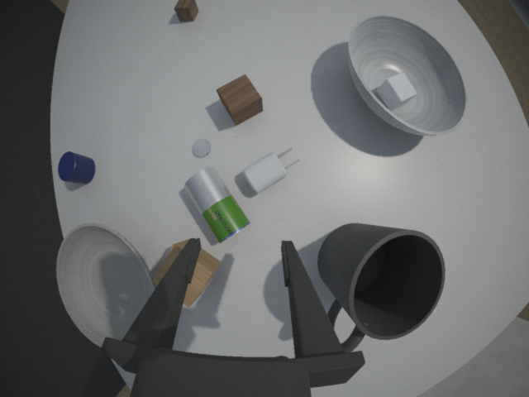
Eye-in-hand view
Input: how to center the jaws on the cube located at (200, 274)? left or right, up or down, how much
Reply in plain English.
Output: In the wrist camera view, aligning the jaws with the cube located at (200, 274) takes a move of 3.8 cm left and 5.2 cm down.
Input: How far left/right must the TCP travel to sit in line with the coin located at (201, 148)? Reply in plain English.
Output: Seen from the wrist camera, the coin located at (201, 148) is offset from the fingertips by 4.7 cm left.
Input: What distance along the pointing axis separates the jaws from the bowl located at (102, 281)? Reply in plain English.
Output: The approach depth from the fingertips to the bowl located at (102, 281) is about 4.0 cm.
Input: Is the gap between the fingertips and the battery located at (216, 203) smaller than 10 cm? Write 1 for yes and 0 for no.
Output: 1
